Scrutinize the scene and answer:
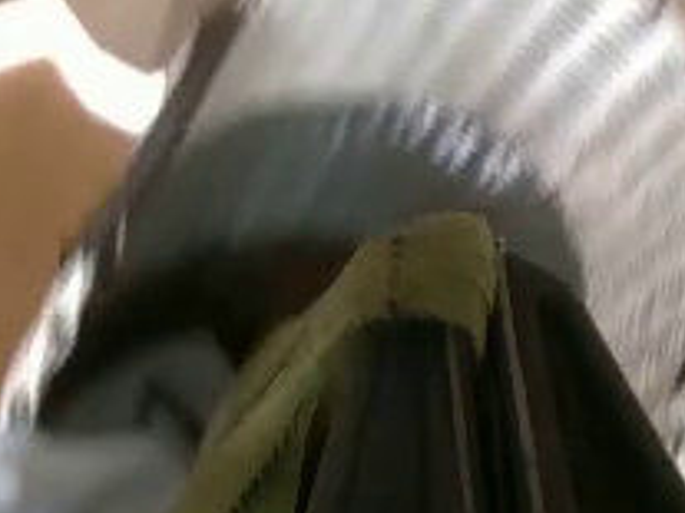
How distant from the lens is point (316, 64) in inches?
24.88

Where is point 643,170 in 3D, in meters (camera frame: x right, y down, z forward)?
(0.188, -0.052, 0.657)

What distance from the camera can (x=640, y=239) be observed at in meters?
0.656

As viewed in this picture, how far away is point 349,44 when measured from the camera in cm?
62.6

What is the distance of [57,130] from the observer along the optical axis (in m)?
0.979

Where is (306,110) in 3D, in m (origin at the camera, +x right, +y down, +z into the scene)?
(-0.020, -0.089, 0.677)

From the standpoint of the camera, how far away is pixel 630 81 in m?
0.655

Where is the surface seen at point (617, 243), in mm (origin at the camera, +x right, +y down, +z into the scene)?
(176, -8, 674)

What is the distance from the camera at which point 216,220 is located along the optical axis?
0.729 m

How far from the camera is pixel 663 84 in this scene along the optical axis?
64.1cm

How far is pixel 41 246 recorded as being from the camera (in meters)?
0.927

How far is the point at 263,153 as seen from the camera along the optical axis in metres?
0.692
